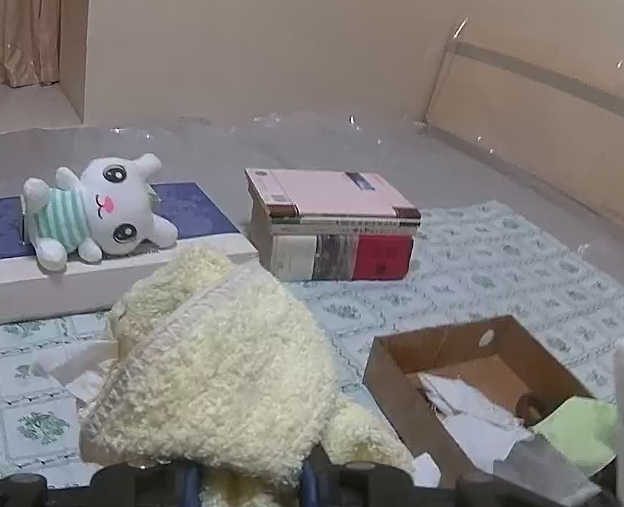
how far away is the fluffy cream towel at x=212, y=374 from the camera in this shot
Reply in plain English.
The fluffy cream towel at x=212, y=374 appears at a camera distance of 11.4 cm.

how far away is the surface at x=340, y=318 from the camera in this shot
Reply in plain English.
The surface at x=340, y=318 appears at a camera distance of 69.0 cm.

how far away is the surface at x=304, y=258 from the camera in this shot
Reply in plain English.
The surface at x=304, y=258 appears at a camera distance of 75.6 cm.

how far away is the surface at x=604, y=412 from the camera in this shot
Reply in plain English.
The surface at x=604, y=412 appears at a camera distance of 49.4 cm.

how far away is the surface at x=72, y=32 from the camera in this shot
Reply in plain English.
The surface at x=72, y=32 appears at a camera distance of 142.3 cm.

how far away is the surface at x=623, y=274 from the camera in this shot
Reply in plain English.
The surface at x=623, y=274 appears at a camera distance of 104.6 cm.

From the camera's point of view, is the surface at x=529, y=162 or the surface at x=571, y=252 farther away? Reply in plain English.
Comparing the surface at x=571, y=252 with the surface at x=529, y=162, the object at greater depth is the surface at x=529, y=162.

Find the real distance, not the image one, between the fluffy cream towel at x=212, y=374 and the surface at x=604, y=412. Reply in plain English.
The distance from the fluffy cream towel at x=212, y=374 to the surface at x=604, y=412 is 52.3 cm.

